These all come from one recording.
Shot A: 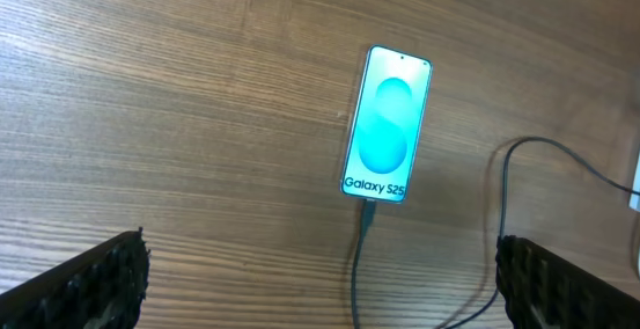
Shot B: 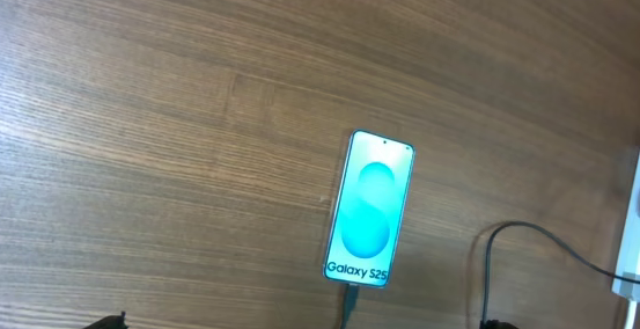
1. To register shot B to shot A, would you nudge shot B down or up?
up
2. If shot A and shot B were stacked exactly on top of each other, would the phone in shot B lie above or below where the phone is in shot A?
below
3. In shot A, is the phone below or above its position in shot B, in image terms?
above
